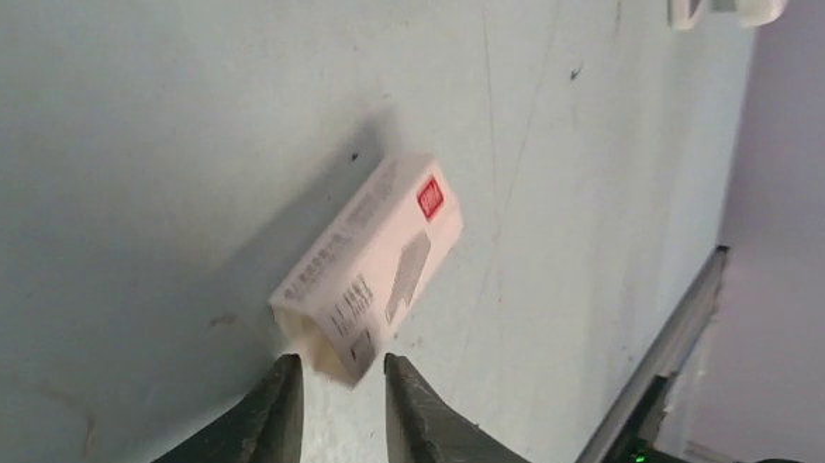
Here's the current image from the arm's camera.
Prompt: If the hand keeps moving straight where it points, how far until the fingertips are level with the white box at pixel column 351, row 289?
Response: 0.007 m.

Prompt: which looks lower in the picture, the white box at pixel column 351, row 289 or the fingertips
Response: The fingertips.

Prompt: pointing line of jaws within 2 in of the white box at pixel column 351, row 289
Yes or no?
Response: Yes.

